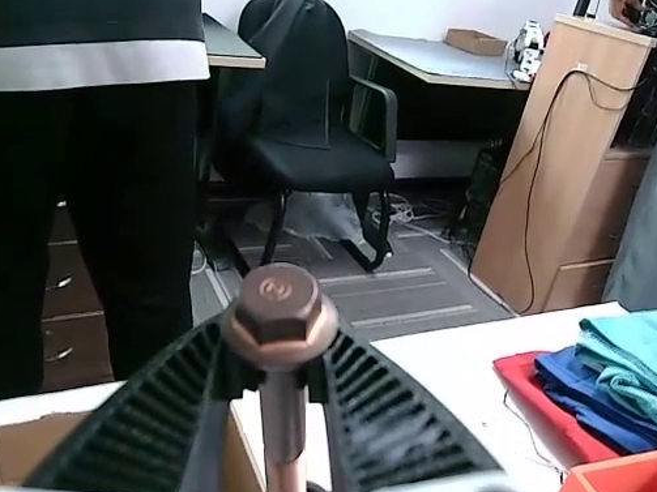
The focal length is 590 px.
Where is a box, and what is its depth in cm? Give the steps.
Position in the image: (469, 41)
Edge pixels: (447, 32), (504, 51)
Apparent size = √((504 - 447)² + (51 - 32)²) = 60 px
Actual size ≈ 21.2 cm
Distance from the camera = focal length × actual size / apparent size = 590 × 21.2 / 60 = 208.5 cm
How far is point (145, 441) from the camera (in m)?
0.091
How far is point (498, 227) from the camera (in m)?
1.934
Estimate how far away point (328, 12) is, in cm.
179.1
